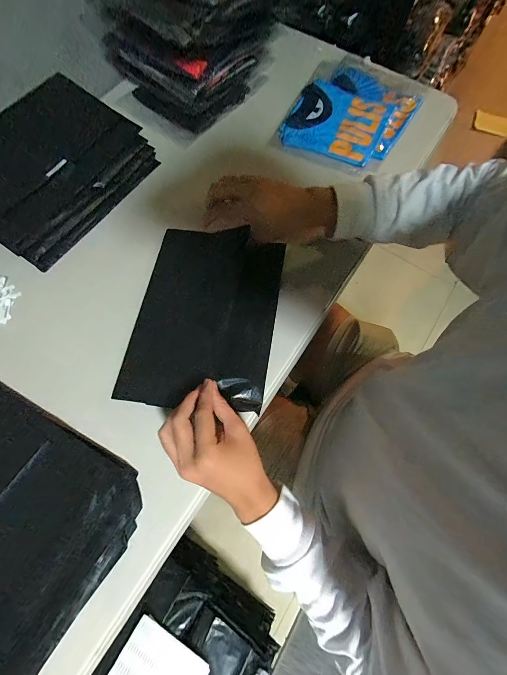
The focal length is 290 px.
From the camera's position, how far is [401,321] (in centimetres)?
140.2

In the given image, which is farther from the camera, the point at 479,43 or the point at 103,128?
the point at 479,43

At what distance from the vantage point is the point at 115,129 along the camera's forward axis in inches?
18.70

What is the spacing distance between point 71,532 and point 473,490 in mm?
389

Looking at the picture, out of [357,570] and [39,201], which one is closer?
[357,570]

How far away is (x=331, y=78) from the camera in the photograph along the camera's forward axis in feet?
1.923

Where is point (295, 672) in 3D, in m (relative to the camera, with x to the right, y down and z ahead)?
(0.124, 0.997, 0.835)

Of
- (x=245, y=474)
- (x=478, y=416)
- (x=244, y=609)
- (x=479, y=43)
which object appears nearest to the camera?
(x=478, y=416)

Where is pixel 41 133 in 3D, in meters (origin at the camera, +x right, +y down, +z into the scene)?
(-0.316, -0.304, 0.433)

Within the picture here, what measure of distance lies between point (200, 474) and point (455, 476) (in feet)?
0.708

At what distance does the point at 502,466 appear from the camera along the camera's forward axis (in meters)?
0.183

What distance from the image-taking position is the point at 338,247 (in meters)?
0.448

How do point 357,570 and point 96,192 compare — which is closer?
point 357,570

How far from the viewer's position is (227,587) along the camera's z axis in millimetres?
852

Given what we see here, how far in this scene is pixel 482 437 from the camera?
20.3 centimetres

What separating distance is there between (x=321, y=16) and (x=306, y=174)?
0.576 meters

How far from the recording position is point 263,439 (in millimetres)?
557

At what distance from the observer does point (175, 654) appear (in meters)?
0.638

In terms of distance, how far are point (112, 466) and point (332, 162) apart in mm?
589

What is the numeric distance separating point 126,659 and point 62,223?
0.909 m

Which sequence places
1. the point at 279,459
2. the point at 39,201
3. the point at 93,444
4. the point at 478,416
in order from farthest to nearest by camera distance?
the point at 279,459 → the point at 39,201 → the point at 93,444 → the point at 478,416

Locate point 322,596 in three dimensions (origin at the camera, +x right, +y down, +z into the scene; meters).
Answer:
(0.074, 0.276, 0.300)

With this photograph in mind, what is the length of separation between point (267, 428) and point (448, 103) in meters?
0.784
